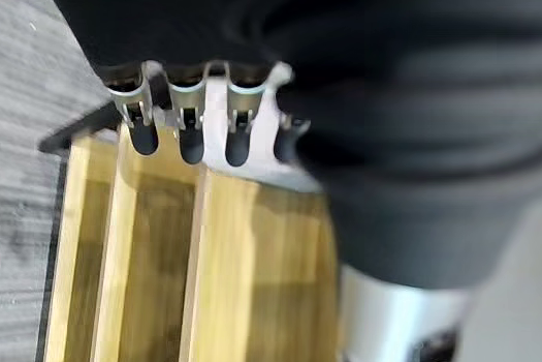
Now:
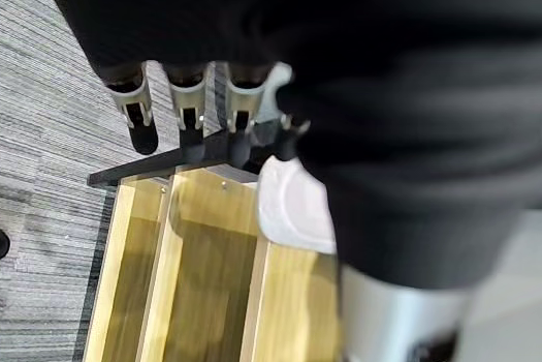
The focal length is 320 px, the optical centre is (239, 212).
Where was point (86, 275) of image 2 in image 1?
[46, 243]
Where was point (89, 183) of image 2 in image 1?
[39, 148]
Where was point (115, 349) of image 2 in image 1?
[81, 312]
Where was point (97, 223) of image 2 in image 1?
[52, 191]
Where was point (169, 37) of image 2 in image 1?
on the gripper
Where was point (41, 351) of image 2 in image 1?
[5, 321]
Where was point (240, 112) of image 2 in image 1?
on the gripper
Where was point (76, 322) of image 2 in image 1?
[40, 291]
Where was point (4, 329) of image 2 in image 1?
out of view
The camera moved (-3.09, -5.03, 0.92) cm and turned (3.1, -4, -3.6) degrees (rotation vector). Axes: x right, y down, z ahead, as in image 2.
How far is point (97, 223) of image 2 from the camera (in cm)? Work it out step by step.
In image 1: (52, 191)
Lens distortion: small
With the camera's turn undone = (52, 191) rotated by (-3.1, 4, 3.6) degrees = (82, 198)
Parallax in y = 198 - 223 = -25 px
Pixels from centre = 198 - 212 = -14 px
Depth = (focal length · move down - pixels from centre · move ahead) / parallax = (320 · (-5.03) - (-14) · 0.92) / (-25) = (-1609.6 - (-12.88)) / (-25) = -1596.72 / (-25) = 63.9 cm
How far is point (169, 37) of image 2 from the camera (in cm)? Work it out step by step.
In image 1: it moves with the camera, so can't triangulate
Depth ≈ 7.0 cm
